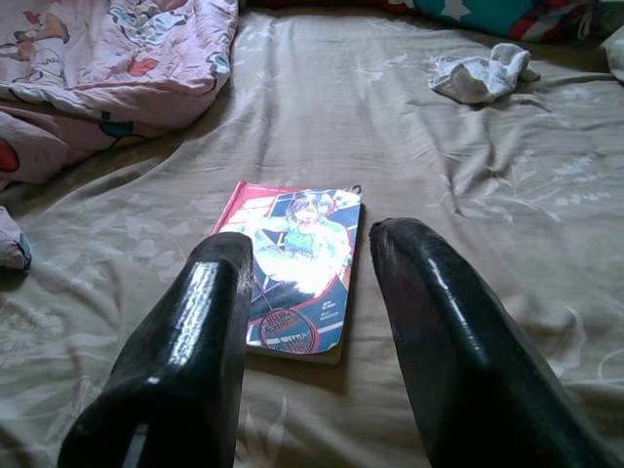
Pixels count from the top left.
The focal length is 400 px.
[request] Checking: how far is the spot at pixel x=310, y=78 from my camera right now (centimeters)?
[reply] The camera is 68 cm from the spot at pixel x=310, y=78.
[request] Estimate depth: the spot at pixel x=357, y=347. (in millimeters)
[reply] Around 306 mm.
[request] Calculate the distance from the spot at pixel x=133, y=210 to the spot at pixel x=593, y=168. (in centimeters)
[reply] It's about 56 cm.
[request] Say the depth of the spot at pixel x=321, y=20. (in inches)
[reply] It's roughly 35 in from the lens.
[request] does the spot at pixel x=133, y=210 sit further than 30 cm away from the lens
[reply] yes
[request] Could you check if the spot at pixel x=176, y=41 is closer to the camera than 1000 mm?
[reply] yes
